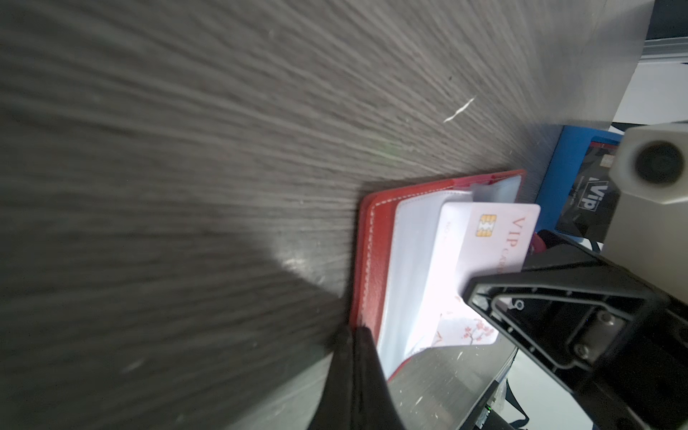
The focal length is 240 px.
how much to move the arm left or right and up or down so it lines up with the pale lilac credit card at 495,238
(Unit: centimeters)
right 7.3 / up 2.2

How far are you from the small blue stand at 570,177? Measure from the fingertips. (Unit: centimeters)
27.6

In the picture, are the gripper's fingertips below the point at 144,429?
no

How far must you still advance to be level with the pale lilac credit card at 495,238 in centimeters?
3.7

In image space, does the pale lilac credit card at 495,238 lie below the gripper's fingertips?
no

